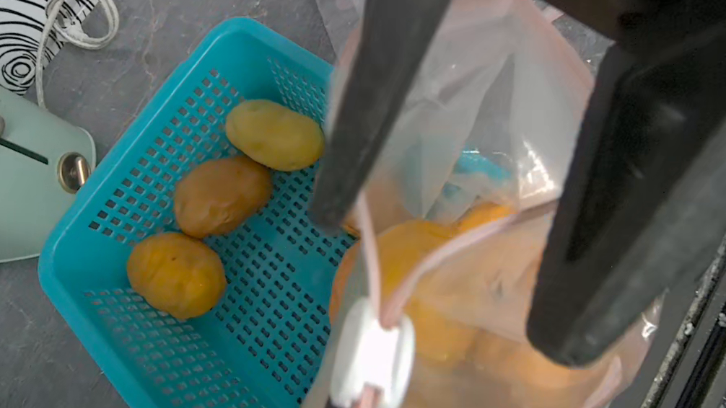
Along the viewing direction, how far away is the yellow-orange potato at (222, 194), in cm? I'd estimate 42.0 cm.
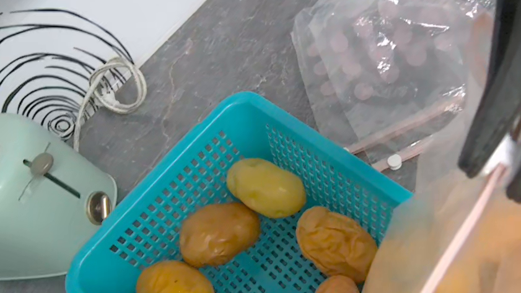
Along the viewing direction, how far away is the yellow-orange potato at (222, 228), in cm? I'd estimate 44.0 cm.
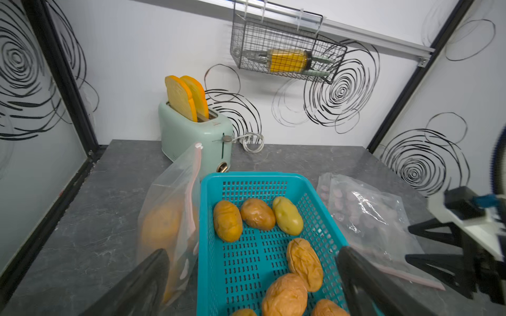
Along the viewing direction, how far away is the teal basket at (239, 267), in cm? I'd estimate 35.9 cm.
